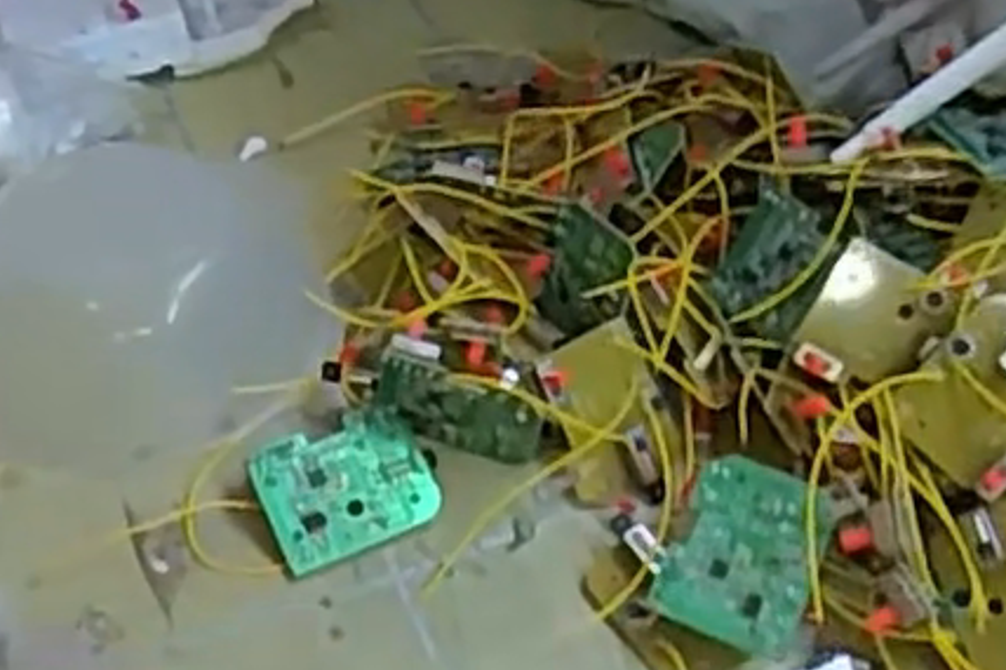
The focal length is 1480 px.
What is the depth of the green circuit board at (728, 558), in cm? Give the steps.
Edges: (786, 472), (714, 641)
True size ~ 4.3 cm
Size in the image = sqrt((786 - 714)**2 + (641 - 472)**2) = 184 px
Depth = focal length * true size / size in the image = 1480 * 4.3 / 184 = 34.6 cm
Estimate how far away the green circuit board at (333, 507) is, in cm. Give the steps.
Edges: (267, 526), (431, 458)
True size ~ 4.5 cm
Size in the image = sqrt((431 - 267)**2 + (526 - 458)**2) = 178 px
Depth = focal length * true size / size in the image = 1480 * 4.5 / 178 = 37.4 cm
